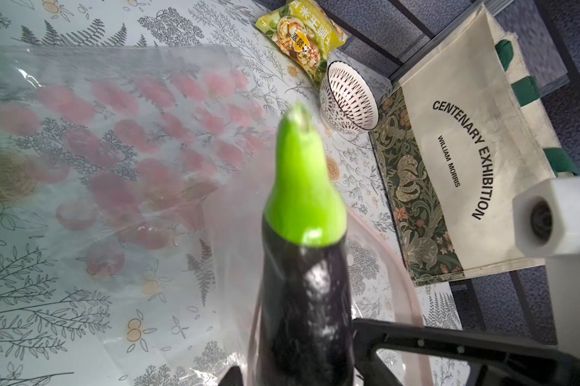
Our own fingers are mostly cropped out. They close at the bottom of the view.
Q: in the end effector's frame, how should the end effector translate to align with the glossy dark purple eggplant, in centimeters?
right: 0.2 cm, up: 4.0 cm

